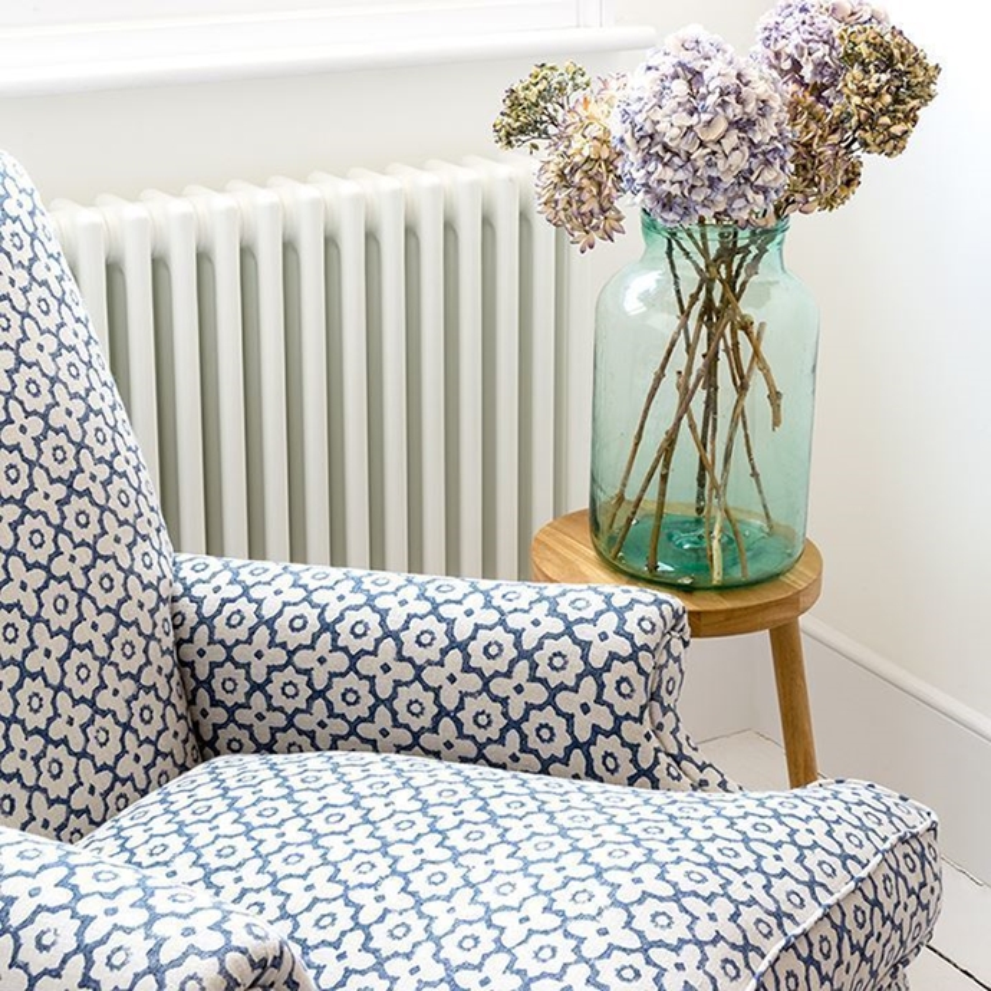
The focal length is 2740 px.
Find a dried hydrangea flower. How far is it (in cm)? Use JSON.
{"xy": [703, 134], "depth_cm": 262.1}
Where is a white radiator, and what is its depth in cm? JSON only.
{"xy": [341, 362], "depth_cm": 319.7}
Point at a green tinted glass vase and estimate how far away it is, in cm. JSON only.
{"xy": [703, 408], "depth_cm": 286.9}
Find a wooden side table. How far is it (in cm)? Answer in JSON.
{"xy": [714, 616], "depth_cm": 283.8}
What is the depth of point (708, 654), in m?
3.667
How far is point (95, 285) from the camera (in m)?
2.973
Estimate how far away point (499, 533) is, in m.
3.318
